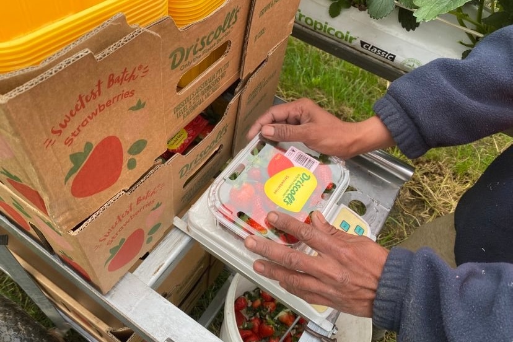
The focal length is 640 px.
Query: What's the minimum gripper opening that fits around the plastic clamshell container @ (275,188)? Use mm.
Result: It measures about 135mm.
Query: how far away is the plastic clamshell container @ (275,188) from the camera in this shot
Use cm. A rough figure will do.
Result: 76cm.
